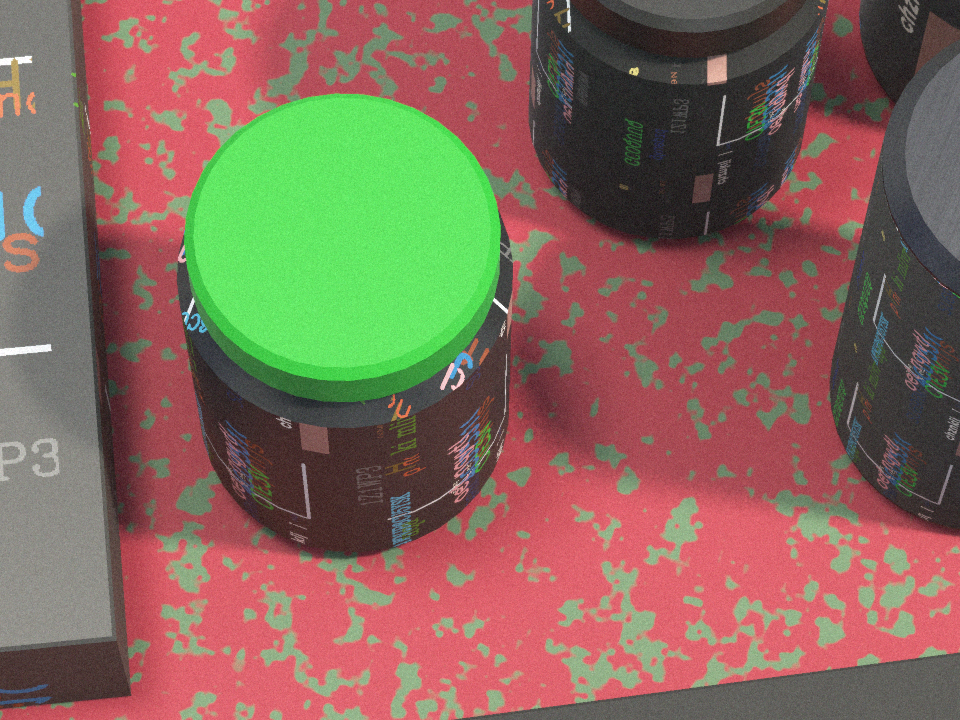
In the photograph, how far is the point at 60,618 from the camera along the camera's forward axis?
0.772 m

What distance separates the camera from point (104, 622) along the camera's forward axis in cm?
77.2

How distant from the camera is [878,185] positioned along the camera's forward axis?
73.2 centimetres

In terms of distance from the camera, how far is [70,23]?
827mm

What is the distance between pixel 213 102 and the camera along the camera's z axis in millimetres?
862

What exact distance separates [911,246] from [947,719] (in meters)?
0.109

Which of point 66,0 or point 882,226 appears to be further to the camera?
point 66,0

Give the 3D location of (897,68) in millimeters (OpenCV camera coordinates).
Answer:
(94, -66, 845)

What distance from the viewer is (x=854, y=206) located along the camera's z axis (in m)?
0.853

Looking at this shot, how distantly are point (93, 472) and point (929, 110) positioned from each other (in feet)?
0.632

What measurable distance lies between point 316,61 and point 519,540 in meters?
0.127

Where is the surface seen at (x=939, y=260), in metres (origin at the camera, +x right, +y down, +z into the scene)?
(0.088, -0.019, 0.716)

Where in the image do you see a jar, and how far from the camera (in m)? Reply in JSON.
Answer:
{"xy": [348, 321], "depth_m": 0.734}

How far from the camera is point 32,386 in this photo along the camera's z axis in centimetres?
79.3

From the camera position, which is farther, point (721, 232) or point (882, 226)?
point (721, 232)

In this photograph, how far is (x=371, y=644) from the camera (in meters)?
0.811

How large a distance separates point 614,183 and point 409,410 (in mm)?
100
